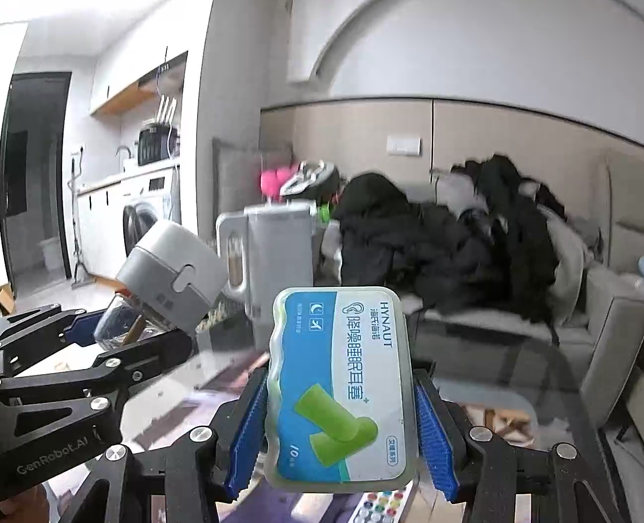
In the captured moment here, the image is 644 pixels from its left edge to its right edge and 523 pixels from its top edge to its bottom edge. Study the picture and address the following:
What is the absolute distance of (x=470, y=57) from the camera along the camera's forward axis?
3.843 feet

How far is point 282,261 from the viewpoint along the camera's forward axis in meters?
0.558

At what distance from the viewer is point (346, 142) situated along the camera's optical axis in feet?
5.042

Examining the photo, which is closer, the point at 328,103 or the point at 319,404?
the point at 319,404

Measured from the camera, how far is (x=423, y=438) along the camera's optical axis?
0.082 meters

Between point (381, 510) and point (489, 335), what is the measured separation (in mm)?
453

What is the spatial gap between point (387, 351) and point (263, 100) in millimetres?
1957

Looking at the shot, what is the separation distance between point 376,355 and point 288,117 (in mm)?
1799

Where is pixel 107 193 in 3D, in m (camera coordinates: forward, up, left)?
(1.856, 0.573, 1.625)

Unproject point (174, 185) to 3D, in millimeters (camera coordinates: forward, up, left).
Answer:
(1392, 406, 752)

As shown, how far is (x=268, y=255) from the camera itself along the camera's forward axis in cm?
55.0

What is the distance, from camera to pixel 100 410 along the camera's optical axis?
7.1cm

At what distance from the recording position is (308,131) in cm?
161.4

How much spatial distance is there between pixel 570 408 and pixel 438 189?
1005 mm

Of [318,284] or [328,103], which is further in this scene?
[328,103]

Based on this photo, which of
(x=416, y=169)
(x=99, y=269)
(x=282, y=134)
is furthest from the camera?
(x=99, y=269)

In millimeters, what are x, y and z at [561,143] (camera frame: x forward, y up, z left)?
(1049, 624, -1127)

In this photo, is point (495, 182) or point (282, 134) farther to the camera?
point (282, 134)

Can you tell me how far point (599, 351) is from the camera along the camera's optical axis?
22.76 inches

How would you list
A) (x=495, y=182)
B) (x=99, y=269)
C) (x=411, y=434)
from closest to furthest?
1. (x=411, y=434)
2. (x=495, y=182)
3. (x=99, y=269)

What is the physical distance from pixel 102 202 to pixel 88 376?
253.4cm

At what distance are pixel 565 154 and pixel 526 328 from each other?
3.250 ft

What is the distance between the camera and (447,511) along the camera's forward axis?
182 millimetres
